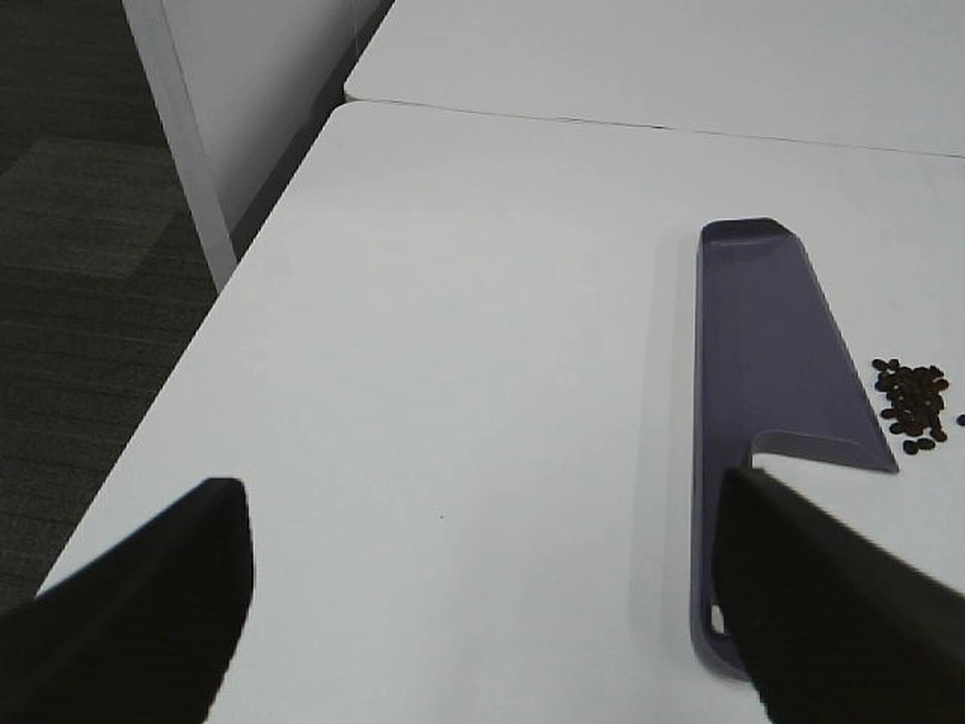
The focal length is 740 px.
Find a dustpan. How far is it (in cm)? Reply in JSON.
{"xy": [760, 347], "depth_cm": 52.7}
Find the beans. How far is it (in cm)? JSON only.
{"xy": [914, 403], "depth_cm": 49.2}
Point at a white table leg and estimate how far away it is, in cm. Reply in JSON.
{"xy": [187, 136], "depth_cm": 54.7}
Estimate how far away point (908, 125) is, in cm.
71.9
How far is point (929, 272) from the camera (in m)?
0.58
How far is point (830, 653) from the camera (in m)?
0.09
